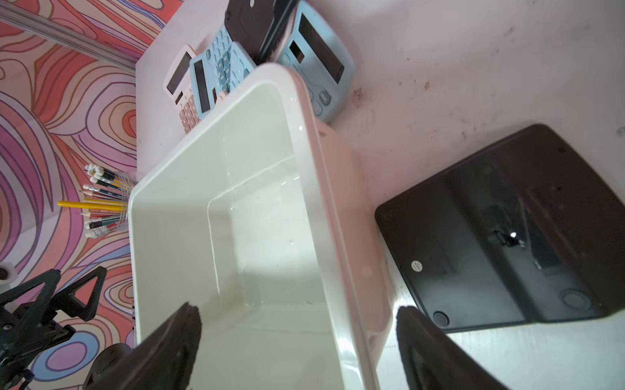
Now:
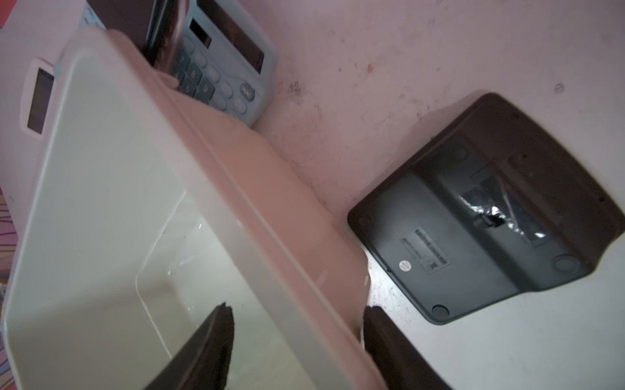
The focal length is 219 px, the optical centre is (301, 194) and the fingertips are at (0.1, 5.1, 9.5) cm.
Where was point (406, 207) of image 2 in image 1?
[428, 211]
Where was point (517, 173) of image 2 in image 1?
[540, 201]
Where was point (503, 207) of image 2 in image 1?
[520, 229]
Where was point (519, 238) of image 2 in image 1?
[530, 262]
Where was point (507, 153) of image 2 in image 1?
[539, 182]
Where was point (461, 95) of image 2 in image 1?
[510, 121]
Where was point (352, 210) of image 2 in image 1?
[381, 206]
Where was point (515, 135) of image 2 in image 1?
[551, 165]
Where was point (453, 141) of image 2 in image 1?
[486, 160]
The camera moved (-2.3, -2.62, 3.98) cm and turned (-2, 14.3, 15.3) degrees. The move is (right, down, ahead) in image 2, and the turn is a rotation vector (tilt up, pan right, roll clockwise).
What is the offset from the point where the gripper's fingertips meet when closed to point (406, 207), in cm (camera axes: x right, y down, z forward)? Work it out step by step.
Same point in image 1: (428, 211)
Lens distortion: small
Corrected for the turn = (428, 211) rotated by (2, -14.3, -15.3) degrees = (363, 178)
Disparity in x = 363 - 406 = -43 px
Pixels from centre = 363 - 301 = 62 px
Depth = (focal length · move right - pixels from centre · move ahead) / disparity = (219 · (-2.3) - 62 · 3.98) / (-43) = (-503.7 - 246.76) / (-43) = -750.46 / (-43) = 17.5 cm
Right of the camera = (x - centre x) · depth / focal length = (406 - 301) · 17.5 / 219 = 8.4 cm
Down from the camera = (y - centre y) · depth / focal length = (207 - 194) · 17.5 / 219 = 1.0 cm
From the fingertips = (right, down, depth) - fingertips = (8.4, 1.0, 17.5) - (0.1, 5.1, 9.5) = (8.3, -4.1, 8.0) cm
Is that point where the fingertips would close? no
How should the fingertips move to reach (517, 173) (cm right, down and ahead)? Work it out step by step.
Same point in image 1: (540, 201)
Lens distortion: small
Corrected for the turn = (540, 201) rotated by (2, -14.3, -15.3) degrees = (439, 148)
Disparity in x = 439 - 517 = -78 px
Pixels from centre = 439 - 301 = 138 px
Depth = (focal length · move right - pixels from centre · move ahead) / disparity = (219 · (-2.3) - 138 · 3.98) / (-78) = (-503.7 - 549.24) / (-78) = -1052.94 / (-78) = 13.5 cm
Right of the camera = (x - centre x) · depth / focal length = (517 - 301) · 13.5 / 219 = 13.3 cm
Down from the camera = (y - centre y) · depth / focal length = (173 - 194) · 13.5 / 219 = -1.3 cm
From the fingertips = (right, down, depth) - fingertips = (13.3, -1.3, 13.5) - (0.1, 5.1, 9.5) = (13.2, -6.4, 4.0) cm
Is that point where the fingertips would close? no
